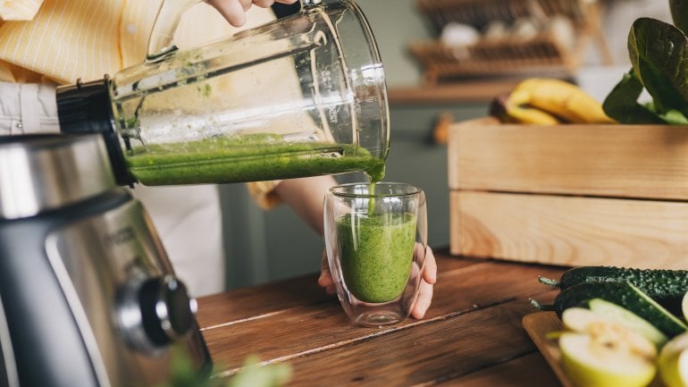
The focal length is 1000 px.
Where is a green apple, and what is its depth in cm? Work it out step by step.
Location: (608, 331)
Opposite edges: (563, 313), (656, 350)
Size in the image = sqrt((656 - 563)**2 + (350 - 313)**2) = 100 px
True size ~ 7.1 cm
Distance from the camera = focal length * true size / size in the image = 1000 * 7.1 / 100 = 71.0 cm
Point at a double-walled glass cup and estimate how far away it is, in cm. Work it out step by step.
Location: (375, 248)
Opposite edges: (375, 184), (379, 325)
Size in the image = sqrt((379 - 375)**2 + (325 - 184)**2) = 141 px
True size ~ 12.2 cm
Distance from the camera = focal length * true size / size in the image = 1000 * 12.2 / 141 = 86.5 cm
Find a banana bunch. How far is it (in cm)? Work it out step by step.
Location: (548, 104)
Opposite edges: (493, 101), (614, 121)
Size in the image = sqrt((614 - 493)**2 + (121 - 101)**2) = 123 px
True size ~ 13.3 cm
Distance from the camera = focal length * true size / size in the image = 1000 * 13.3 / 123 = 108.1 cm
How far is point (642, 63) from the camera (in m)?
0.93
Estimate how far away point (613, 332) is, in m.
0.71
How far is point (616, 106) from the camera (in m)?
1.01
